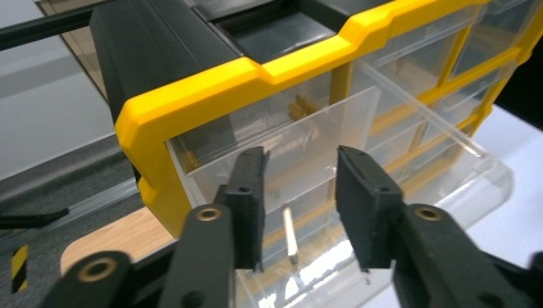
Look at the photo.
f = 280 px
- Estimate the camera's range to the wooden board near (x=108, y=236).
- around 44.5 centimetres
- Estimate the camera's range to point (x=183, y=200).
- around 16.0 centimetres
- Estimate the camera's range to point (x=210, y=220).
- around 6.9 centimetres
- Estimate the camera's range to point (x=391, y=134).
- around 16.4 centimetres
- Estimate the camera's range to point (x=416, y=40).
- around 18.0 centimetres
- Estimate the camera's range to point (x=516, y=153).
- around 46.1 centimetres
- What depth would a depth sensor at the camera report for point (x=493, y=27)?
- around 24.3 centimetres
